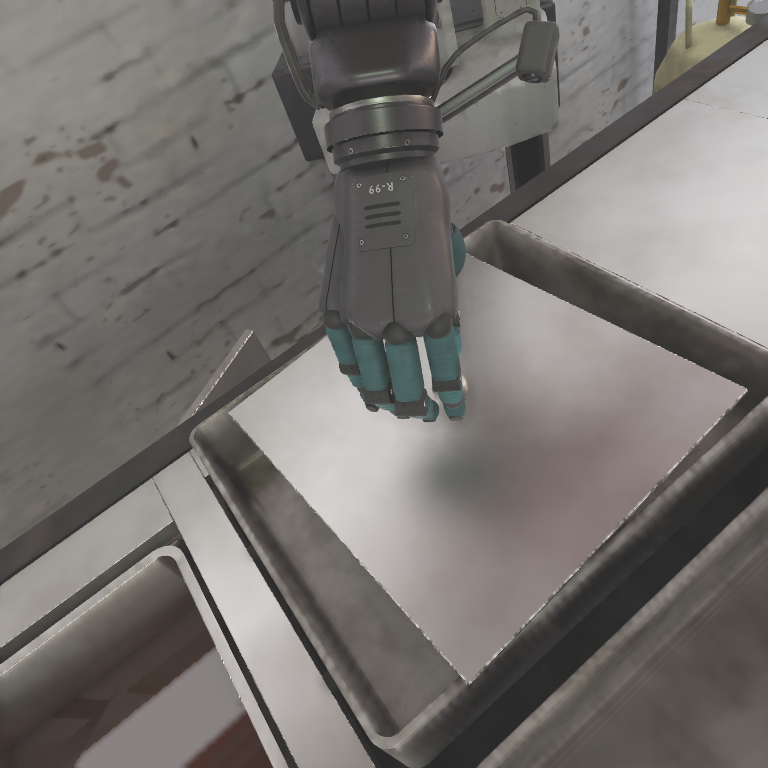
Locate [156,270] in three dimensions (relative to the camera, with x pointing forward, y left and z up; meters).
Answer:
(1.310, 0.500, 0.249)

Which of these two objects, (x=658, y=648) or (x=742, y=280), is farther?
(x=742, y=280)

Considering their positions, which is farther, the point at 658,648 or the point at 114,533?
the point at 114,533

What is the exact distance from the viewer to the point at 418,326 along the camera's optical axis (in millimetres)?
309

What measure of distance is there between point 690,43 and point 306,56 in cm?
109.4

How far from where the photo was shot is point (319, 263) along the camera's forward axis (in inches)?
61.82

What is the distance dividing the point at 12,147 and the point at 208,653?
957 mm

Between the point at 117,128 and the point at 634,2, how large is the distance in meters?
1.617

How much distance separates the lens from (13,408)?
1.252 metres

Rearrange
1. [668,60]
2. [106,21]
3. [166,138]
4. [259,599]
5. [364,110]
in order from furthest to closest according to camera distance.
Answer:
[668,60] > [166,138] > [106,21] > [259,599] > [364,110]

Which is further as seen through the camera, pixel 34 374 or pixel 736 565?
pixel 34 374

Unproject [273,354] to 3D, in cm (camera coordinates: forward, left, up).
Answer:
(162.2, 30.0, 8.0)

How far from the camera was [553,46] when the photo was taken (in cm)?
31.1

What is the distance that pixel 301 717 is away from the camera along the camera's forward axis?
384 mm

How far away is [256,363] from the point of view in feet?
2.989

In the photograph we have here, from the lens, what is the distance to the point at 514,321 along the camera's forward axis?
1.466ft

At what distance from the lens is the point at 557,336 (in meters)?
0.426

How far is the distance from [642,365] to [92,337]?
1203 mm

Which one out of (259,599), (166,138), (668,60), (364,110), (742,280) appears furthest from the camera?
(668,60)

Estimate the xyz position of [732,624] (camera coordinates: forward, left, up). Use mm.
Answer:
(344, -201, -139)

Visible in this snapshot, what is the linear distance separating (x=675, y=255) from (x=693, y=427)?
0.856ft

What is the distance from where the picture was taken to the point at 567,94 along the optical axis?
72.83 inches

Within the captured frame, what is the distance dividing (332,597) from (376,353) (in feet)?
0.637
